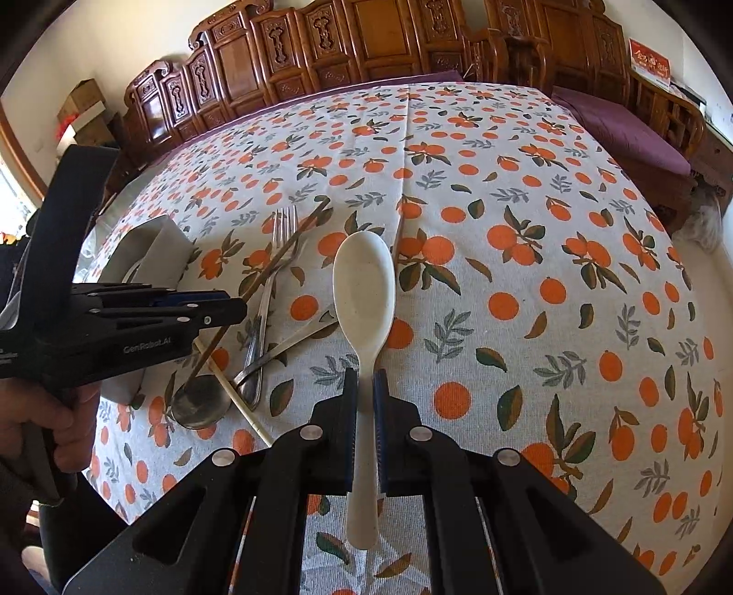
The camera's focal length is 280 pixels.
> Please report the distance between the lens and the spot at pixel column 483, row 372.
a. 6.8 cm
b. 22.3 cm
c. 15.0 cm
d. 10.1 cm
c
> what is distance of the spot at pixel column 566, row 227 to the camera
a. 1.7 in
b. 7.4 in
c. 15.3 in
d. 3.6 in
b
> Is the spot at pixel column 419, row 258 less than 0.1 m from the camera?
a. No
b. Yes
a
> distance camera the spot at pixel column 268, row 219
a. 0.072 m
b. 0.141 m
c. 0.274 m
c
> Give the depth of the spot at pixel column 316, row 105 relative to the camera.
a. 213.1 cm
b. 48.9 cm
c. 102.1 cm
b
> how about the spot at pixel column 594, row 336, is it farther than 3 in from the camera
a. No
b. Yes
b
